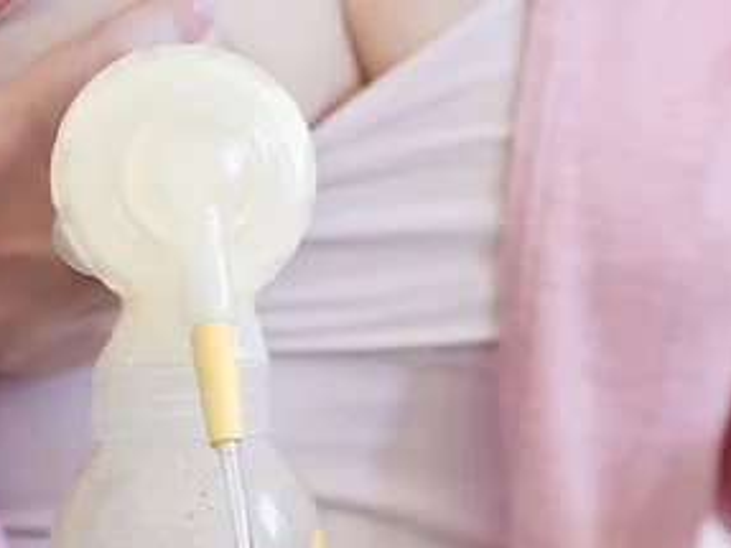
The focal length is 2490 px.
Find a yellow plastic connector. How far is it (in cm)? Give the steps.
Position in the image: (217, 381)
Endpoints: (210, 322), (227, 439)
Size in the image = sqrt((227 - 210)^2 + (439 - 322)^2) = 118 px
True size ≈ 2.6 cm
Distance from the camera = focal length * true size / size in the image = 2490 * 2.6 / 118 = 54.9 cm
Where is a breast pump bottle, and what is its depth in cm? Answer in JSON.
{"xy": [171, 536], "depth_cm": 58.0}
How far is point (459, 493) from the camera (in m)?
0.719
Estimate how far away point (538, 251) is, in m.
0.687
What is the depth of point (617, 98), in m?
0.694
